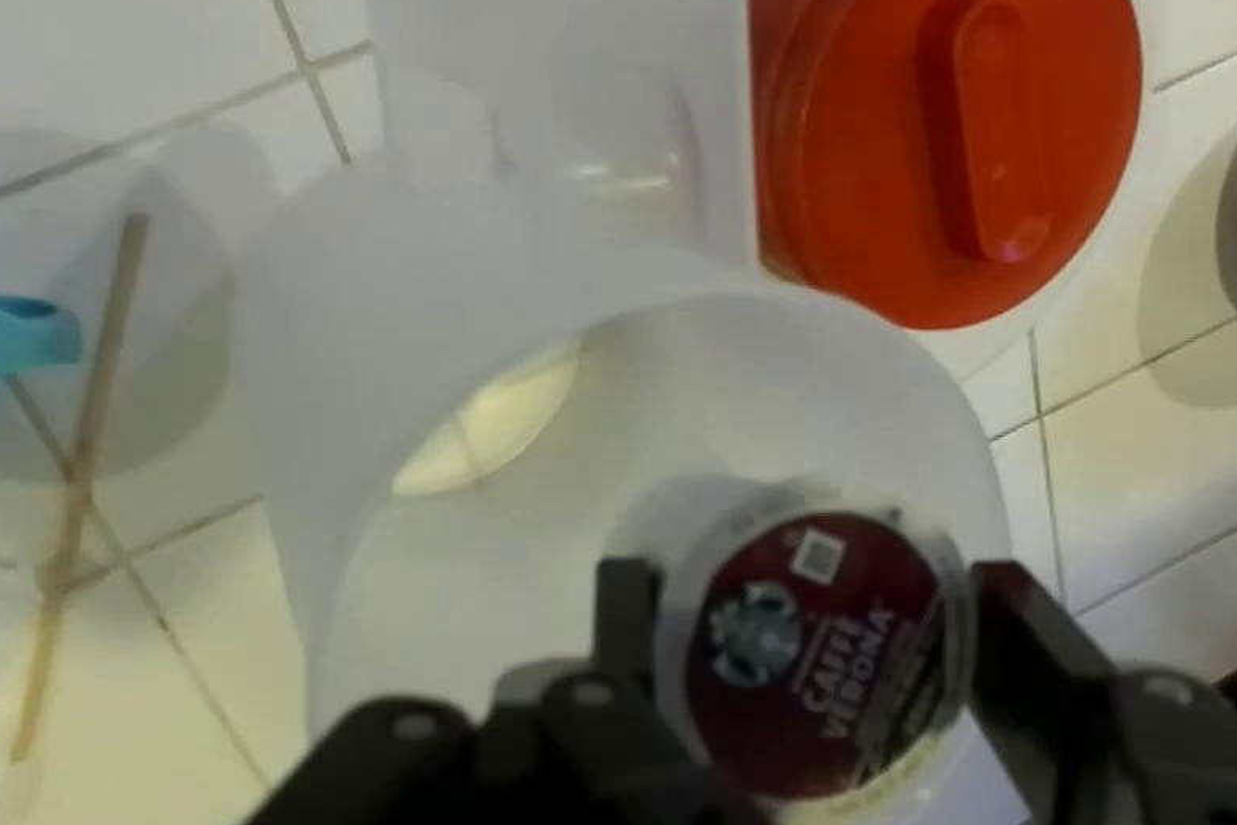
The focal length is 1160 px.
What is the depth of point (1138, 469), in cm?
51.1
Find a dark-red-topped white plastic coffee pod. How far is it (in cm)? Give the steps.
Location: (818, 654)
Edges: (812, 491), (812, 802)
Apparent size = 802 - 491 = 311 px
Real size ≈ 4.3 cm
Depth = focal length · real size / apparent size = 1160 · 4.3 / 311 = 16.0 cm
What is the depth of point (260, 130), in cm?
32.5
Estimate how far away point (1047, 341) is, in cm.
46.1
